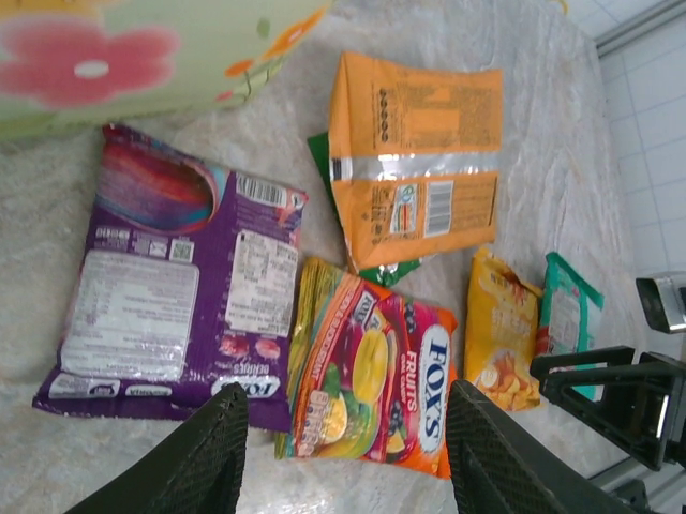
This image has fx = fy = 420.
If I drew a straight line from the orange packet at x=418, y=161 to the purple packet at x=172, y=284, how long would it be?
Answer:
~19.5 cm.
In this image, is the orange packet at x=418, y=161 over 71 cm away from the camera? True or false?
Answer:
False.
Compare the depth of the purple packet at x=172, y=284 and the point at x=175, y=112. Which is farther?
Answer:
The point at x=175, y=112.
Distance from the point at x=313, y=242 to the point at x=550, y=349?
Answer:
~29.2 cm.
